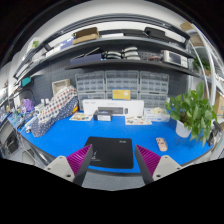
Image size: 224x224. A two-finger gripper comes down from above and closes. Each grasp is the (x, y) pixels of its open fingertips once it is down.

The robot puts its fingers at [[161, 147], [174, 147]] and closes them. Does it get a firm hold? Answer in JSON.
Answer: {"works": false, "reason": "finger_hits_object"}

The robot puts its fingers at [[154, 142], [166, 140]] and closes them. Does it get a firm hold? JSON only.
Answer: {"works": true}

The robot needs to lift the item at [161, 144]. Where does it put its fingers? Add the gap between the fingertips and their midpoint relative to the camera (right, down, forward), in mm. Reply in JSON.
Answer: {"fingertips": [[155, 143], [167, 143]], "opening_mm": 80, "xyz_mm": [285, 183, 421]}

